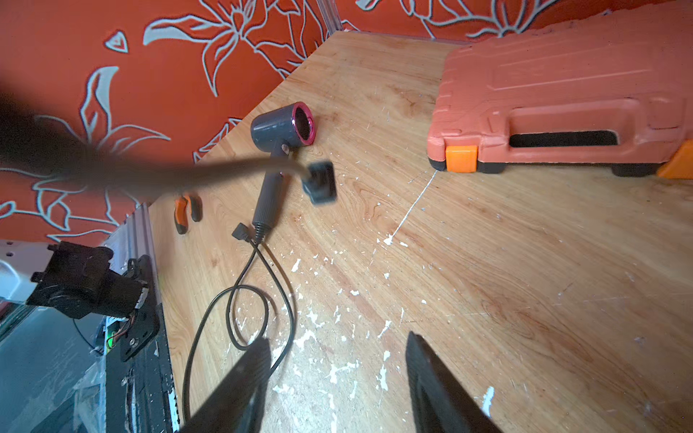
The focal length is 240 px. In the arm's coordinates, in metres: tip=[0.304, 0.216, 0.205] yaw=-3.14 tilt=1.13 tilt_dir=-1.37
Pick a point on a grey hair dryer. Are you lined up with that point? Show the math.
Grey hair dryer: at (281, 127)
Where the gripper would land if lowered straight down: (412, 381)
Gap right in the picture ≈ -0.168 m
Gap up in the picture ≈ 0.366 m
Picture right, in the arm's axes = (cos(yaw), sin(yaw)) = (cos(-3.14), sin(-3.14)) = (-1.000, -0.002)
Picture up, in the arm's axes = (-sin(yaw), cos(yaw)) = (0.002, -1.000)
Move = gap right × picture right + gap up × picture up = -0.168 × (-1.000, -0.002) + 0.366 × (0.002, -1.000) = (0.169, -0.366) m
New position = tip + move = (0.304, 0.216) + (0.169, -0.366) = (0.473, -0.150) m
Length of the move = √(0.169² + (-0.366)²) = 0.403 m
Lined up (within 0.02 m)? 0.403 ≥ 0.02, so no
